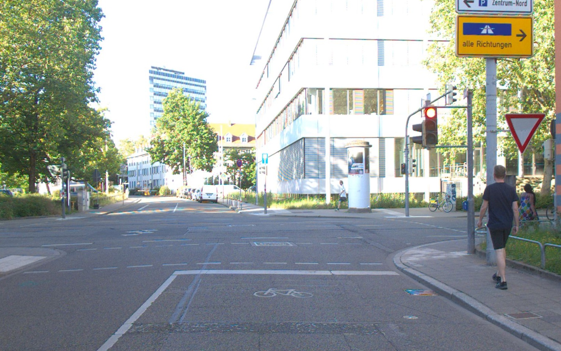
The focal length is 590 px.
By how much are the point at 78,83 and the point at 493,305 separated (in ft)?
100

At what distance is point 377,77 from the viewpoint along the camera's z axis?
157 feet

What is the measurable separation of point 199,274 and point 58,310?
3123 mm

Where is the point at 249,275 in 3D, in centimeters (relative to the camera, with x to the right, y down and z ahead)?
(-56, 172, 1063)

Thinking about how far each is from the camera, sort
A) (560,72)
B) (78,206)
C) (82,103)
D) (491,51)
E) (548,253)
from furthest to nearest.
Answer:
(78,206) → (82,103) → (560,72) → (491,51) → (548,253)

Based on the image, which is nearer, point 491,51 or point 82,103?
point 491,51

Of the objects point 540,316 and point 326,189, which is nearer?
point 540,316

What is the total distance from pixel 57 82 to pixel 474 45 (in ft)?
96.5

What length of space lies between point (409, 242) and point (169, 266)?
25.7 ft

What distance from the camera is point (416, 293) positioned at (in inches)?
365

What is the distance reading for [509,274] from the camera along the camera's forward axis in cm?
922

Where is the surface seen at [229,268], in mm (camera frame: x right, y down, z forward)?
(-1002, 1747, 11712)

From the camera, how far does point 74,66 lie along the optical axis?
106ft

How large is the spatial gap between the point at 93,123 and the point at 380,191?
2335 centimetres

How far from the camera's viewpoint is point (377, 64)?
4803cm

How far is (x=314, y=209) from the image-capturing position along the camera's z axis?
128ft

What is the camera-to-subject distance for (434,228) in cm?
2209

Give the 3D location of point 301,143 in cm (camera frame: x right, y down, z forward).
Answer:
(174, -251, 4849)

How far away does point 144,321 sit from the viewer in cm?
711

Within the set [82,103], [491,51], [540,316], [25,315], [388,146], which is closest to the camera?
[540,316]

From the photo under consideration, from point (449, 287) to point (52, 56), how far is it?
29803mm

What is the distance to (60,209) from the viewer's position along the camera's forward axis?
3783cm

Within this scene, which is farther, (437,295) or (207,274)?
(207,274)
